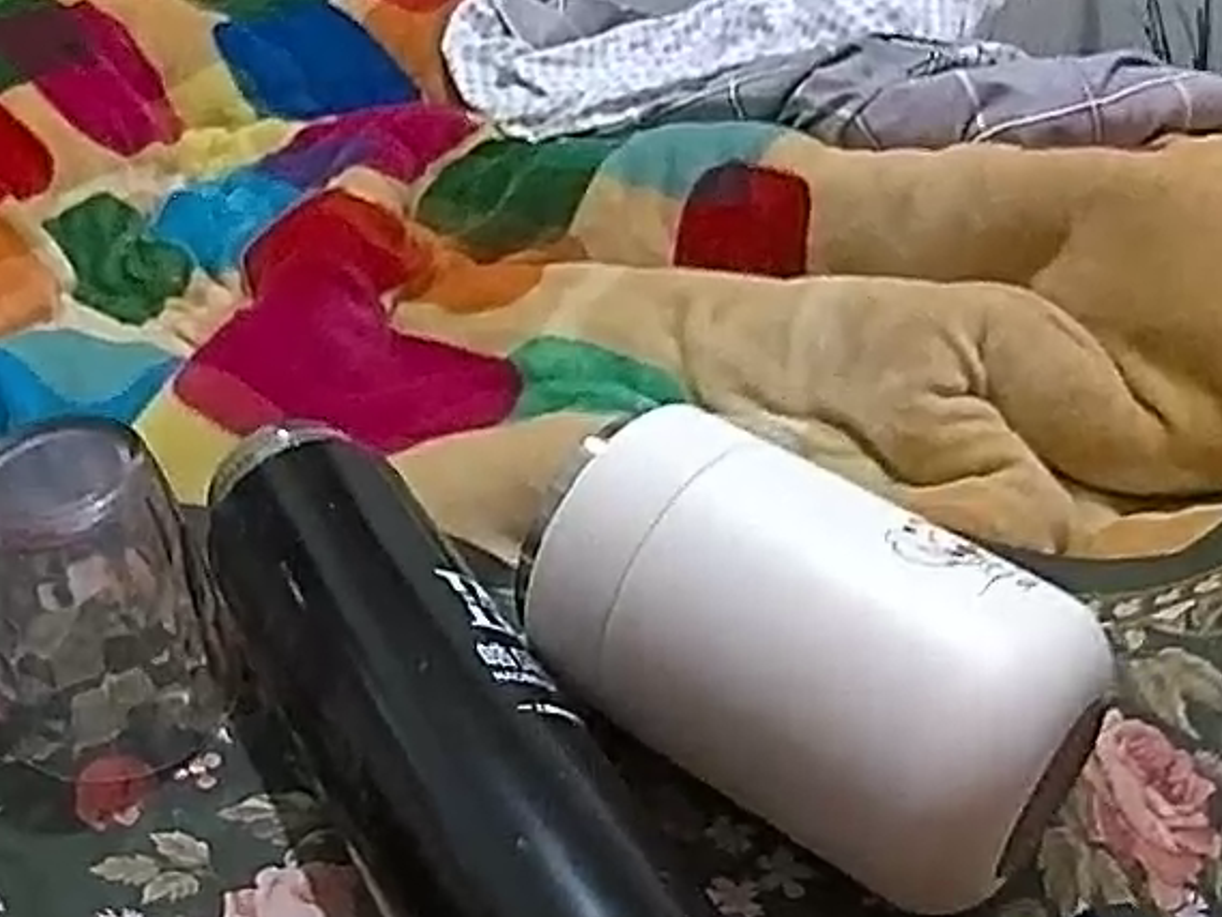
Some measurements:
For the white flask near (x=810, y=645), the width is 7.8 centimeters.
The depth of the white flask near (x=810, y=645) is 28.5 centimeters.
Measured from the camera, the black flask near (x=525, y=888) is 25.5 centimeters away.
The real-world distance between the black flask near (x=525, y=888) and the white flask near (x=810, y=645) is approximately 8.4 centimeters.
